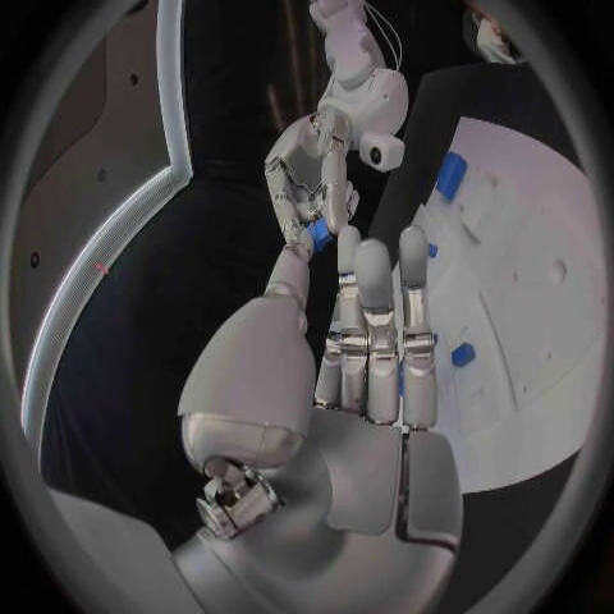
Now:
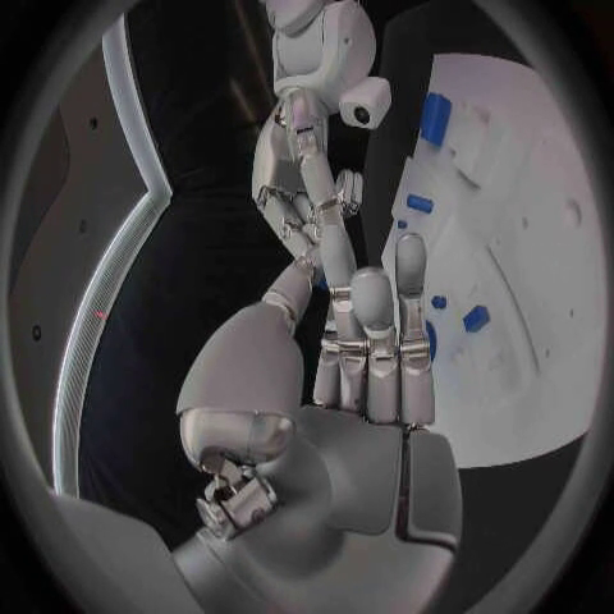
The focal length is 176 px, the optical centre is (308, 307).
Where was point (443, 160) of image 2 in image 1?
[452, 213]
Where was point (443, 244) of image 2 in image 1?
[441, 287]
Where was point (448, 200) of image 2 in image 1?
[451, 249]
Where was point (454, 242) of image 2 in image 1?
[452, 286]
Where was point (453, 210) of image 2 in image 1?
[454, 258]
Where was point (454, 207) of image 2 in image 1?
[456, 256]
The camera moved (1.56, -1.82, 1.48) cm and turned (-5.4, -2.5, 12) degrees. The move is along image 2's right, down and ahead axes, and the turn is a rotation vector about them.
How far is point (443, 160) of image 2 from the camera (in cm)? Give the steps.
In image 1: (452, 213)
Lens distortion: too large to triangulate
Estimated depth ≈ 17.8 cm
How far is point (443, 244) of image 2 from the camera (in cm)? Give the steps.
In image 1: (441, 287)
Lens distortion: too large to triangulate
Estimated depth ≈ 19.8 cm
